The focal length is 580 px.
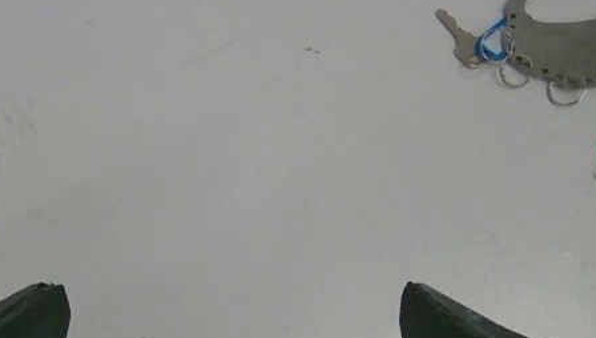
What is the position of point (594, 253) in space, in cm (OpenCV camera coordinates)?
(17.2, 5.0, 35.2)

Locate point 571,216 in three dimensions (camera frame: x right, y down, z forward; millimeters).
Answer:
(162, 29, 361)

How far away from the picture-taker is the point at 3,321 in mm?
104

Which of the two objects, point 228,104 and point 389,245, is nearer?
point 389,245

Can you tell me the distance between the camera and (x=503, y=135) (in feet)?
1.261

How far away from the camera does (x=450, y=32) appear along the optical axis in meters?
0.415

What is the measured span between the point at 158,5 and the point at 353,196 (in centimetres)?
21.3

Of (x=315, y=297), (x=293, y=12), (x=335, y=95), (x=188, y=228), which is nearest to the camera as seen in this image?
(x=315, y=297)

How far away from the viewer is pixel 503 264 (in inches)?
13.90

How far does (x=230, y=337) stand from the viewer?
1.139 feet

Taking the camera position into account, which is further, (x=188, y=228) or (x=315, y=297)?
(x=188, y=228)

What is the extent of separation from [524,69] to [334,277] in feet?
0.606

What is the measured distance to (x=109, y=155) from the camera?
0.402 meters

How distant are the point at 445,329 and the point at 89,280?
304 millimetres

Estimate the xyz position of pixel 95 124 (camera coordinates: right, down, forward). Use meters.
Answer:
(-0.148, -0.032, 0.412)

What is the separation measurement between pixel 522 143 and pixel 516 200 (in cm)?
3.8

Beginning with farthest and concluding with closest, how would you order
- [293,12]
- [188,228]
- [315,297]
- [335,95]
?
[293,12]
[335,95]
[188,228]
[315,297]

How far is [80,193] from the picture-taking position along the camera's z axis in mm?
392

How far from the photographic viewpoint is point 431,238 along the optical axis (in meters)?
0.362

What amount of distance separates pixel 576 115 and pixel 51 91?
1.194 feet

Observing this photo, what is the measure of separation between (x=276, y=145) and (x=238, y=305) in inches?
4.34

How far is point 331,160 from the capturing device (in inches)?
15.24

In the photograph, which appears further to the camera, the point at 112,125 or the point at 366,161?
the point at 112,125
